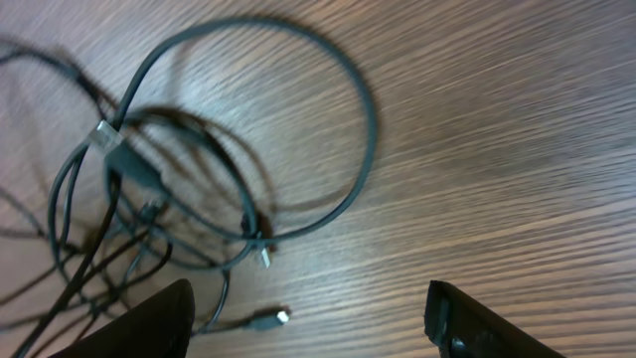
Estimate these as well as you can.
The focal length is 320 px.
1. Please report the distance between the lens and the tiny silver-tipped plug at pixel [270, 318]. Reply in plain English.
Approximately 225 mm.
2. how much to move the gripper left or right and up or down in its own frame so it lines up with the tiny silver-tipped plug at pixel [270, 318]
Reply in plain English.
It's 31 mm left and 112 mm down.
